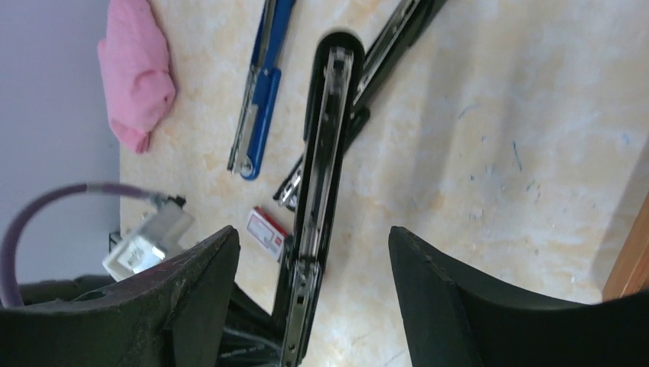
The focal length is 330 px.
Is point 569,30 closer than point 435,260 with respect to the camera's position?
No

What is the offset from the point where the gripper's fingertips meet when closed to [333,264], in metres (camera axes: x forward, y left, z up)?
(0.240, -0.014, -0.072)

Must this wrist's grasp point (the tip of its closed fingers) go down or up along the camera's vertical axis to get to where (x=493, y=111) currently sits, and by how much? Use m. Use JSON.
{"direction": "up", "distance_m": 0.082}

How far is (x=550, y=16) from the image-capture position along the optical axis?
0.797 ft

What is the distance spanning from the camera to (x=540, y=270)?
0.866 feet

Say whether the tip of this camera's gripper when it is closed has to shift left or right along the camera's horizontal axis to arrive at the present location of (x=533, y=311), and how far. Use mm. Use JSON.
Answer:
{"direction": "right", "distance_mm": 36}

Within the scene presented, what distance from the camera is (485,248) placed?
0.288 m

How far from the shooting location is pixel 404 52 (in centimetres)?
31.2

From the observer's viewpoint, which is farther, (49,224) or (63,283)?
(49,224)

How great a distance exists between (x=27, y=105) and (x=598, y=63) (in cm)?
82.3

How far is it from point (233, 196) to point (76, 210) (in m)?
0.459

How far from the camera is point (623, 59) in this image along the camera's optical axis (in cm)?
22.2

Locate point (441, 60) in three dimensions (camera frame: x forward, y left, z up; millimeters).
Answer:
(292, -104, 112)

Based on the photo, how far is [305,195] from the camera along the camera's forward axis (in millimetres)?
203

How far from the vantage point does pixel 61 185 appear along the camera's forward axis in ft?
2.190

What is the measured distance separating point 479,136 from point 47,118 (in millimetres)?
749

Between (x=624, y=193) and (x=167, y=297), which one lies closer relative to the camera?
(x=167, y=297)

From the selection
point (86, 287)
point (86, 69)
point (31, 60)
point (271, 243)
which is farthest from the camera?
point (86, 69)

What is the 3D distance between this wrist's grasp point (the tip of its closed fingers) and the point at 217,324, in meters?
0.055

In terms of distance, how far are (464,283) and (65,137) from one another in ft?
2.639

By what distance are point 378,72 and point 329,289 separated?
25.1cm

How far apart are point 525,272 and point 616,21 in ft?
0.632

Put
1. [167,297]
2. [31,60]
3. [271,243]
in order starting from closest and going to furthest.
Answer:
[167,297]
[271,243]
[31,60]

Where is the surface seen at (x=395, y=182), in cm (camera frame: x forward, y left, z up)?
(33.2, -7.0, 0.3)

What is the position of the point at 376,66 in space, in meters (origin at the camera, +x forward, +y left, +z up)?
(0.311, -0.049, 0.113)

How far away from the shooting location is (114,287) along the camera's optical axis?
80 millimetres

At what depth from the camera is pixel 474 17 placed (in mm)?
273
